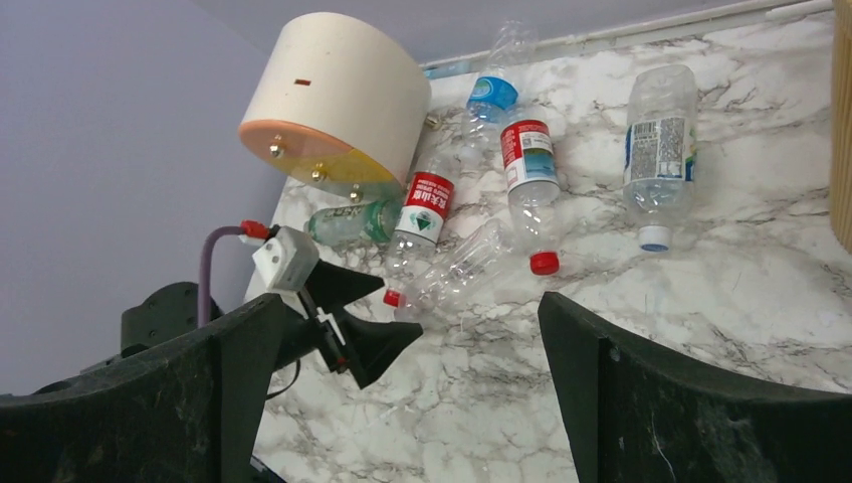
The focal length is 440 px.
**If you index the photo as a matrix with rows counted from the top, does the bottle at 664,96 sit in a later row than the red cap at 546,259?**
No.

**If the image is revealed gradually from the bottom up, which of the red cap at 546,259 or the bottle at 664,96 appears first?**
The red cap.

